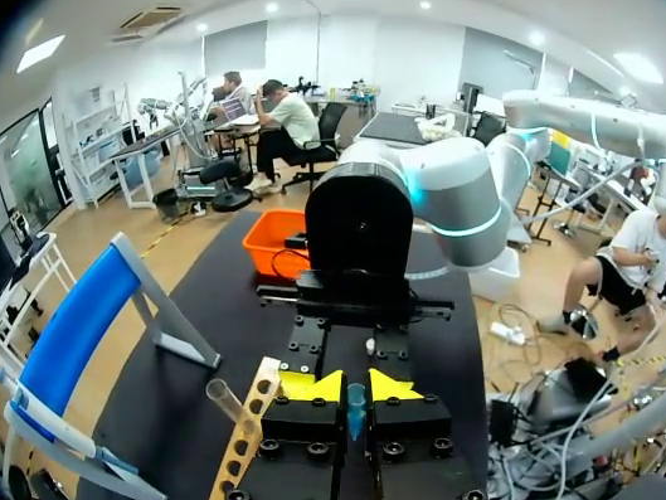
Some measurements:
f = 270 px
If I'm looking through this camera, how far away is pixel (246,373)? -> About 410 mm
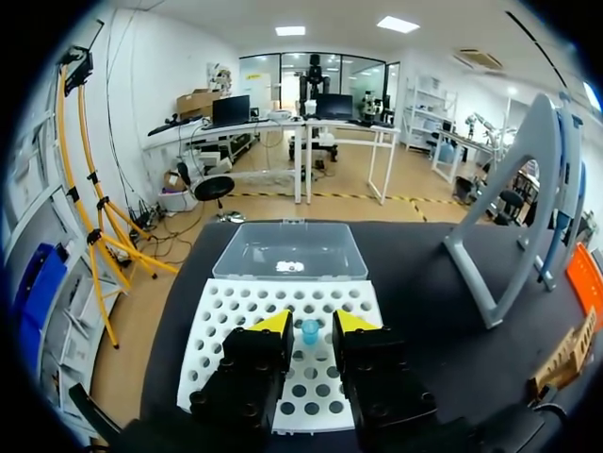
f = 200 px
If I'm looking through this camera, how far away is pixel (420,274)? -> About 233 mm
